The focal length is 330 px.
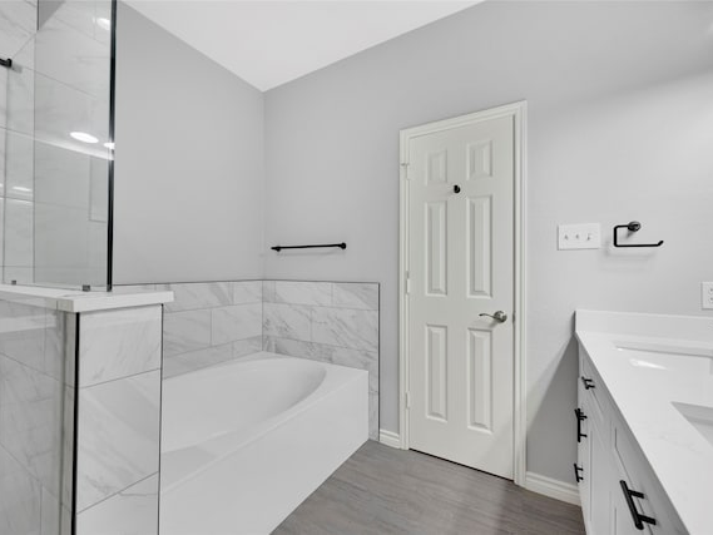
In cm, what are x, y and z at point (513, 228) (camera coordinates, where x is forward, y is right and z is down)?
(183, 84, -21)

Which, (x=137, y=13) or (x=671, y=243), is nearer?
(x=671, y=243)

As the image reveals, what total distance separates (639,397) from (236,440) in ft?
4.37

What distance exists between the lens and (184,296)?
7.11ft

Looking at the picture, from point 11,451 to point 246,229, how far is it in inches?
74.0

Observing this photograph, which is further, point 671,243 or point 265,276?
point 265,276

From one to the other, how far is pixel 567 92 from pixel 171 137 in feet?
7.60

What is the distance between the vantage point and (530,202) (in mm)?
1794

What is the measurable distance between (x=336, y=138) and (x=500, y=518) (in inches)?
96.9

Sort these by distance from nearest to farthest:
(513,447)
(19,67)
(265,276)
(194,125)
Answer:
(19,67), (513,447), (194,125), (265,276)

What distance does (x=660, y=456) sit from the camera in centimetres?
56

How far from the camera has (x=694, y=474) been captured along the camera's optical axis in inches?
20.2

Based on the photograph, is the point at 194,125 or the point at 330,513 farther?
the point at 194,125

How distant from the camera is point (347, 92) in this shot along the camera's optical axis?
2437 millimetres

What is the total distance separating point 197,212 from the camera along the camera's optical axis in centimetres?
231

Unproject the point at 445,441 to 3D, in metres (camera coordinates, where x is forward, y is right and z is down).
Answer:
(2.03, 0.53, 1.06)

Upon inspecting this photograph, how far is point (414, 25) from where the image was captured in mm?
2129

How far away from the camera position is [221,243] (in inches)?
97.4

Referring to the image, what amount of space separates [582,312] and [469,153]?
1.04 m

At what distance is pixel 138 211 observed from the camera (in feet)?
6.44

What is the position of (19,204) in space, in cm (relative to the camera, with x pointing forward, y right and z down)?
(134, -141, -26)

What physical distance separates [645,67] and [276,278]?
253 cm

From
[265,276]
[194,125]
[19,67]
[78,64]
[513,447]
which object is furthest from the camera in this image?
[265,276]
